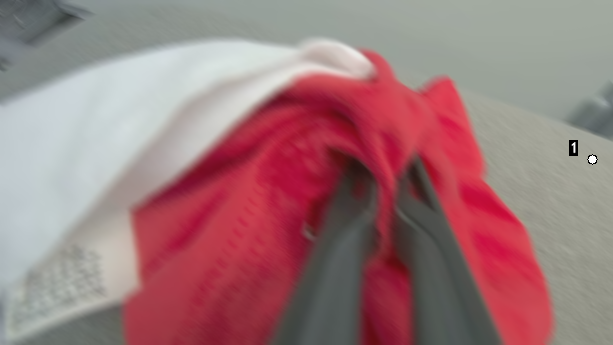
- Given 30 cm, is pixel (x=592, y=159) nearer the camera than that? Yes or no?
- Yes
